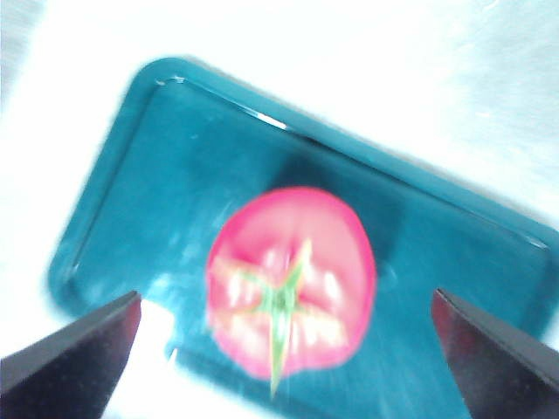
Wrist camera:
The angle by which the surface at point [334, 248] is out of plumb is 67 degrees.
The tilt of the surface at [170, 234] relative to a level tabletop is 0 degrees.
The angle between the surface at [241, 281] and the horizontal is 11 degrees.
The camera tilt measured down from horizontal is 86 degrees.
